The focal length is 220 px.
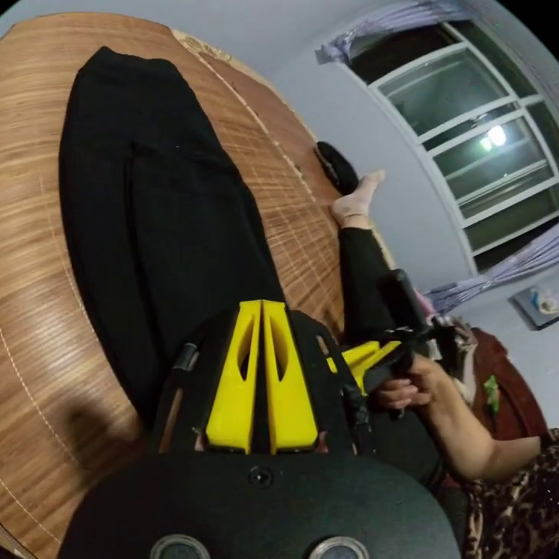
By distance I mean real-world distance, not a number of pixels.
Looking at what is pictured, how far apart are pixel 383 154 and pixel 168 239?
2574mm

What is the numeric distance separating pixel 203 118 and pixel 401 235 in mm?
2309

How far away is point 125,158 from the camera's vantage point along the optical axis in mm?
211

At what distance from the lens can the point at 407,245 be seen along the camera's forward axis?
7.063 feet

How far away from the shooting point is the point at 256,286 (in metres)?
0.271

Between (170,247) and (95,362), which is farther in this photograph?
(170,247)

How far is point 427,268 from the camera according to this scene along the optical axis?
2.118 meters

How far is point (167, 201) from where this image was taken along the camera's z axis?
0.213 meters

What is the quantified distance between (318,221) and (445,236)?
84.61 inches

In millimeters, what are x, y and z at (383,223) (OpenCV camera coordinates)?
(1127, -627, 2200)

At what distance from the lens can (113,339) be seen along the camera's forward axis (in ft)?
0.474

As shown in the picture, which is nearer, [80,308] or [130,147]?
[80,308]

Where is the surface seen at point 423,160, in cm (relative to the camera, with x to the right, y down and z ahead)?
(153.8, -130.4, 188.2)

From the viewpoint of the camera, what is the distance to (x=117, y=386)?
0.482ft

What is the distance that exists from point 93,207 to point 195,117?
12.54 inches

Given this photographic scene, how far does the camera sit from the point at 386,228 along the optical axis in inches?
86.67

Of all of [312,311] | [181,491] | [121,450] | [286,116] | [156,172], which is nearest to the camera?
[181,491]

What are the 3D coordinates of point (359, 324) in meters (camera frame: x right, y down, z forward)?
(0.195, 0.105, 0.504)

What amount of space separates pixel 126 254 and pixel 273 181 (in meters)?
0.467

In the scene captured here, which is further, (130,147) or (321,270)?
(321,270)

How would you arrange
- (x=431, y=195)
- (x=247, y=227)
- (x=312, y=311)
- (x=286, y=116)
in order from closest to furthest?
(x=247, y=227)
(x=312, y=311)
(x=286, y=116)
(x=431, y=195)

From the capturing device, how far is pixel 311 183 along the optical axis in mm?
796

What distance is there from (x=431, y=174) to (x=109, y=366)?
276.4 cm
